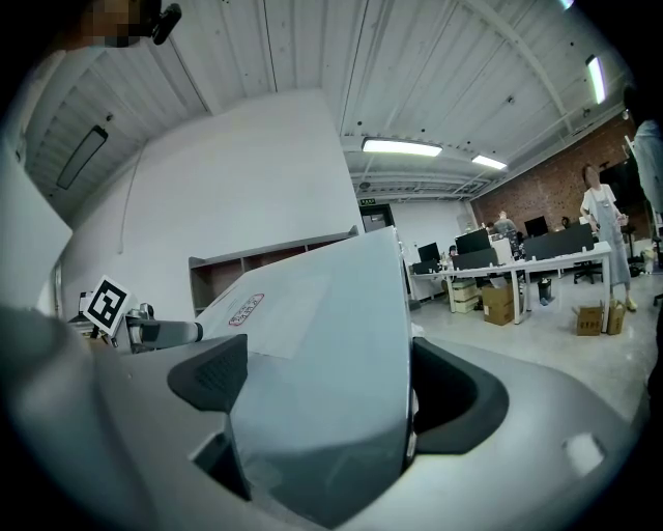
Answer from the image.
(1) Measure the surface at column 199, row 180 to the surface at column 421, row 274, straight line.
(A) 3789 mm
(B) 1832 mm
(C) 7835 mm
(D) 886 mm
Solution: (A) 3789 mm
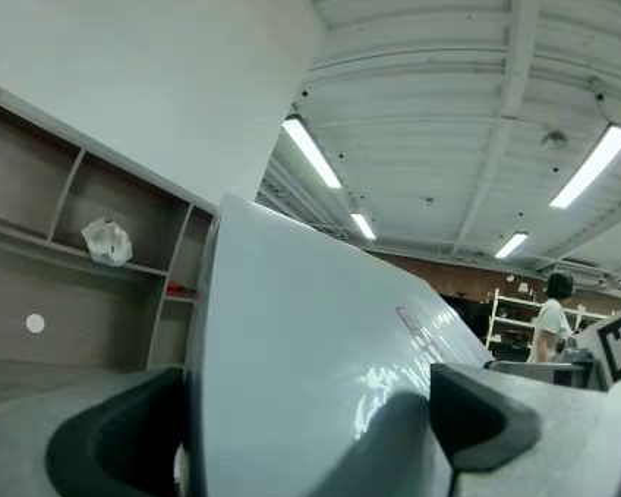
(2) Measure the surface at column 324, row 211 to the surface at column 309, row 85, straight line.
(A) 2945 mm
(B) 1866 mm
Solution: (A) 2945 mm
